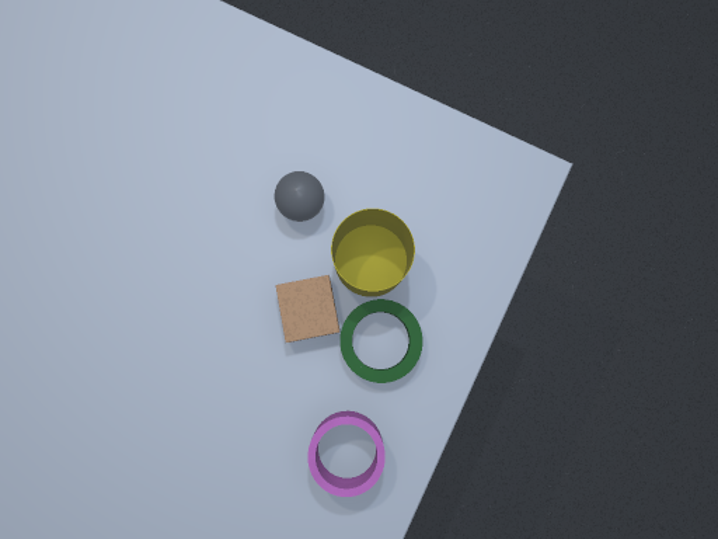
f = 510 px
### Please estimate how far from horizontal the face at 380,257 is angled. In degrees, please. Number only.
0

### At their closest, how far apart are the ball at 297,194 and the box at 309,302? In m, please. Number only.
0.077

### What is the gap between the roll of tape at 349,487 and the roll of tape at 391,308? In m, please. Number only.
0.045

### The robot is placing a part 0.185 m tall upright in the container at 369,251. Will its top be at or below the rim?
Nope

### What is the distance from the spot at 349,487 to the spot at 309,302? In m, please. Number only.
0.233

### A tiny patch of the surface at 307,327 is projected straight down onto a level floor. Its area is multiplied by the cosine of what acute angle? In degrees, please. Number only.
0

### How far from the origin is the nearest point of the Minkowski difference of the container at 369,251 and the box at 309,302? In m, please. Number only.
0.011

